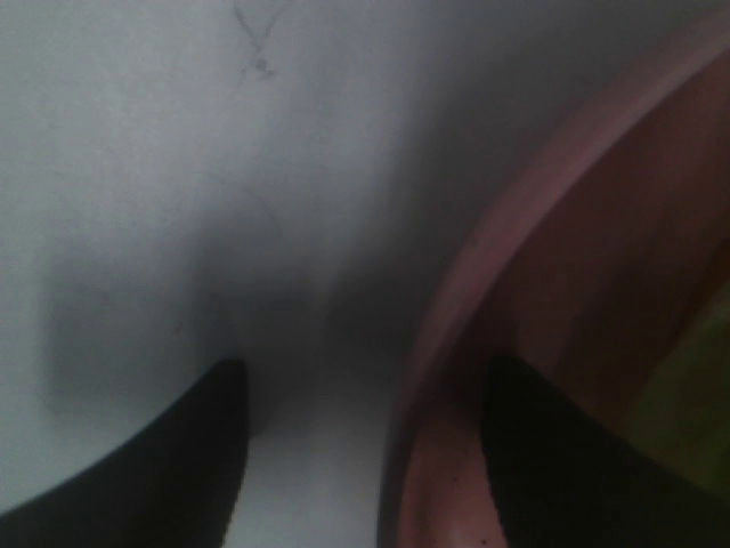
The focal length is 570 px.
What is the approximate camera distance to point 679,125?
0.337 feet

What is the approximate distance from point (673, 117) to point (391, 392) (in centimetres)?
7.7

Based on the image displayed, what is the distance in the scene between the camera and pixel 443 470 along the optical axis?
12.3 centimetres

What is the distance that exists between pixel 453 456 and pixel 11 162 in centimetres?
10.3

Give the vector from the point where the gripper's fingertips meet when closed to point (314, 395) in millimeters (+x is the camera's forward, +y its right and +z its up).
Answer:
(2, -11, 0)

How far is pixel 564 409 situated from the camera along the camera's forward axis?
3.69 inches

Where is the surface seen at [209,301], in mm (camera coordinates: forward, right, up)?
(114, -31, -10)

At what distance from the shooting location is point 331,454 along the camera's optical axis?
0.419 ft

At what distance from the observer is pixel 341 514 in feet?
0.437

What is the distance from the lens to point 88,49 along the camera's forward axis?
0.097m

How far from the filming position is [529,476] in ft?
0.314

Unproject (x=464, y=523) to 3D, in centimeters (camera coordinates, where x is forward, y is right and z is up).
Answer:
(13.0, 2.3, -6.2)

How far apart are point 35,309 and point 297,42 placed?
71 mm

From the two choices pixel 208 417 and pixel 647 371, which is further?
pixel 647 371

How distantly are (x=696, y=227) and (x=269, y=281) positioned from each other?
3.30 inches

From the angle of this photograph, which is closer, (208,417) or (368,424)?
(208,417)

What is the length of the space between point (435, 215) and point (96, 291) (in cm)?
6.7

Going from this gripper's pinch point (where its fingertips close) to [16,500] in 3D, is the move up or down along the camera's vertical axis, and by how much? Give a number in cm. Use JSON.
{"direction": "down", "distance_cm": 2.2}

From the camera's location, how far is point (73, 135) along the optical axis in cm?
10.1

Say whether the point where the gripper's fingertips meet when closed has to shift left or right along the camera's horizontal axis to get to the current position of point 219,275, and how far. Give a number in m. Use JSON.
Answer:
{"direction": "left", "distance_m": 0.029}

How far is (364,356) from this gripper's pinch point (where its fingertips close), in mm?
9

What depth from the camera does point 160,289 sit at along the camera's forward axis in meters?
0.112

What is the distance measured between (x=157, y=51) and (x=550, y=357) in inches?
3.75

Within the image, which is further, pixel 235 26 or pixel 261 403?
pixel 261 403

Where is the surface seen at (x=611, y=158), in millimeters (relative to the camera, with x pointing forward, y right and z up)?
(104, 45, 17)
